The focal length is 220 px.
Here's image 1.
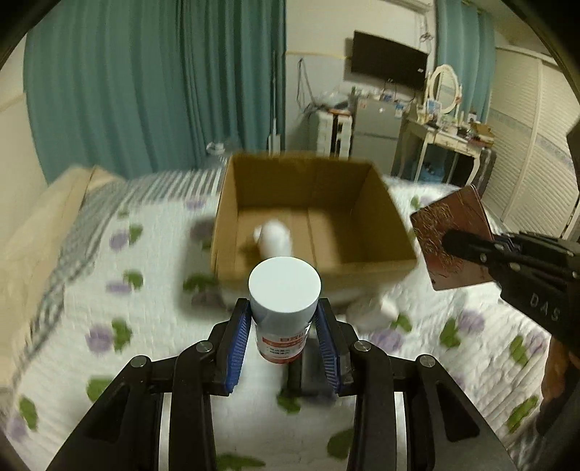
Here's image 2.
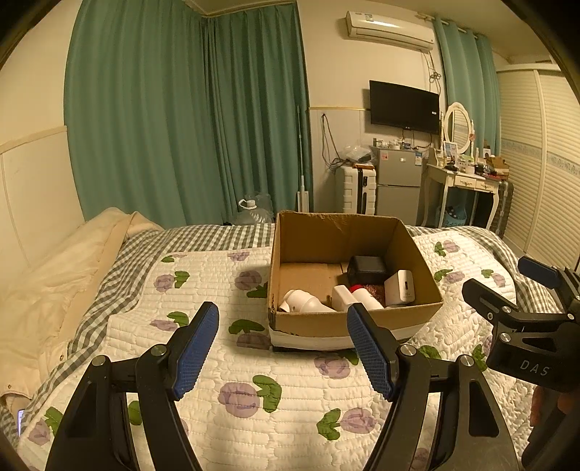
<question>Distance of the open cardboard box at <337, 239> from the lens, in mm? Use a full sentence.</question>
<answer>From the viewpoint of this photo, the open cardboard box at <337, 239> is 386 mm away.</answer>
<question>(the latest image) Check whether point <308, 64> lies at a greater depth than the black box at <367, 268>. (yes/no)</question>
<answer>yes</answer>
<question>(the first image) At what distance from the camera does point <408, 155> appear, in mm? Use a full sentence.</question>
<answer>The camera is separated from point <408, 155> by 1795 mm.</answer>
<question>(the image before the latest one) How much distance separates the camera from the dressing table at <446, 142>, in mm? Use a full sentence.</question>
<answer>The dressing table at <446, 142> appears at a camera distance of 1325 mm.</answer>
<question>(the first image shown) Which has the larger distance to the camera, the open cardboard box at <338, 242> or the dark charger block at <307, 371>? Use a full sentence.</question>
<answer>Ranking the open cardboard box at <338, 242> and the dark charger block at <307, 371> by depth, the farther comes out as the open cardboard box.</answer>
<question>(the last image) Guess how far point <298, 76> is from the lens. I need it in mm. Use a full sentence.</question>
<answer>The distance from the camera to point <298, 76> is 1627 mm.</answer>
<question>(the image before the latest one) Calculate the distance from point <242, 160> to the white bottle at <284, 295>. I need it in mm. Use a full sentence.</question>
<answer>The Euclidean distance from point <242, 160> to the white bottle at <284, 295> measures 246 mm.</answer>
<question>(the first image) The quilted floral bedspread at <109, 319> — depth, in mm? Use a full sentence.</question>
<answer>The estimated depth of the quilted floral bedspread at <109, 319> from the camera is 207 mm.</answer>
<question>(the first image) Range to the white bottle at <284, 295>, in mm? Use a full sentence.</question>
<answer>In camera coordinates, the white bottle at <284, 295> has a depth of 104 mm.</answer>
